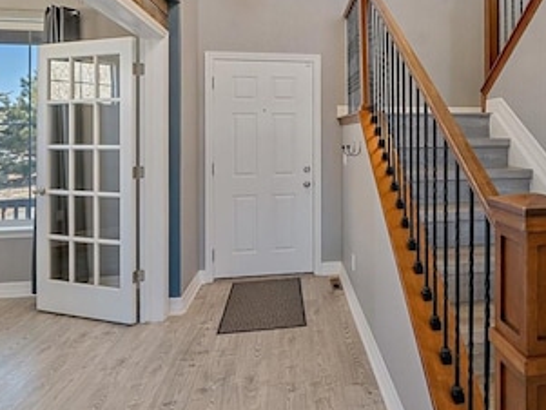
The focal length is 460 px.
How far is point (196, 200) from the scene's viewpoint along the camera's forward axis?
13.6 feet

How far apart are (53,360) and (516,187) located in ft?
9.42

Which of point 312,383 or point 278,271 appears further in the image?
point 278,271

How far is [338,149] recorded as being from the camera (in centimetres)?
413

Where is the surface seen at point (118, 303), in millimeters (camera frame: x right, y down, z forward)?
(-974, 624, 3575)

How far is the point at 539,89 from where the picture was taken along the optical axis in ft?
8.06

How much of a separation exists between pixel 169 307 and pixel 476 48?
3359 millimetres

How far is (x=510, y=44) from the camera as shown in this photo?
275 cm

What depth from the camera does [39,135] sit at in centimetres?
380

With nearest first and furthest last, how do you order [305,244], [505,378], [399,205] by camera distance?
[505,378]
[399,205]
[305,244]

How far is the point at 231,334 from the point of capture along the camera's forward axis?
3.24 m

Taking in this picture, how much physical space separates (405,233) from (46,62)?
300cm

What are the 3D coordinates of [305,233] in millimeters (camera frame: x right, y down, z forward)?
(329, 227, 4223)

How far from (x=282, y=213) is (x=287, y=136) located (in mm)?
674

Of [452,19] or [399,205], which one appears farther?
[452,19]

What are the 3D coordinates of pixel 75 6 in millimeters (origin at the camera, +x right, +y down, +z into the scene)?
(-1514, -1603, 3895)

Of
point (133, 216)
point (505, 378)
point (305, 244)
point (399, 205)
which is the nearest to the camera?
point (505, 378)

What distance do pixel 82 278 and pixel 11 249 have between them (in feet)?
3.36

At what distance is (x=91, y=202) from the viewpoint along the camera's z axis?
364 centimetres

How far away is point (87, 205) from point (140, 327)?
930 millimetres

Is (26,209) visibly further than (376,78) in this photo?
Yes

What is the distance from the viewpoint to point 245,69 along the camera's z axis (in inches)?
158

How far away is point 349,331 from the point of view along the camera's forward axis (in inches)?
122
